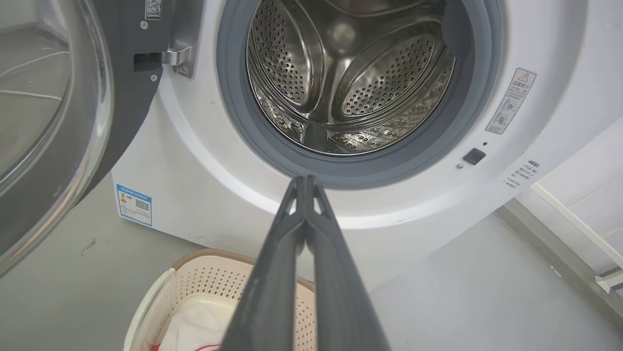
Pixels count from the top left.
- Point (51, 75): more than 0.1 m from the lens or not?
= yes
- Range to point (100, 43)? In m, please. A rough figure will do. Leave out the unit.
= 0.13
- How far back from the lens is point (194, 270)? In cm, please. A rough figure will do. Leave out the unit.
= 44
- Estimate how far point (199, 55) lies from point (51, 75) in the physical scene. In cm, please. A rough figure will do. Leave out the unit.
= 16
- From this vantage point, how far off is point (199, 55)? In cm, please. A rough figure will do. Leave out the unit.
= 30
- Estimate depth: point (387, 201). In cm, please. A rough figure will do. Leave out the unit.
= 42
